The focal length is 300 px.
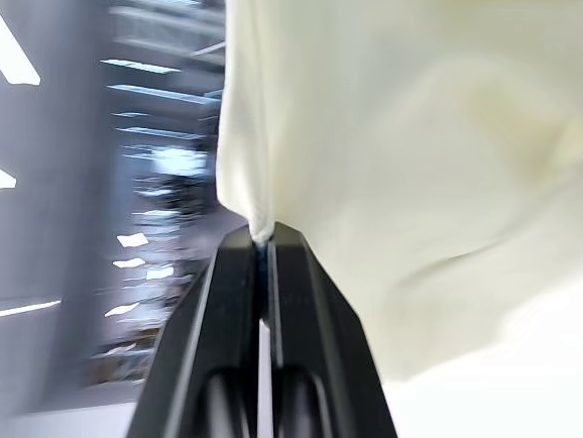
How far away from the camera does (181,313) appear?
0.060 meters

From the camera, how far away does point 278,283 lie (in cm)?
6.5

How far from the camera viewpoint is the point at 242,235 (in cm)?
7.5

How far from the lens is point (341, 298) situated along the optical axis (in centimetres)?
6.4

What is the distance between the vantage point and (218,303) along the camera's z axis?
6.1 centimetres

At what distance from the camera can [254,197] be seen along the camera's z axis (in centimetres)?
7.9

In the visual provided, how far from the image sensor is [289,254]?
0.071m

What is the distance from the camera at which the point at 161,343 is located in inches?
2.29

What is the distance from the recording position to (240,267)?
67mm
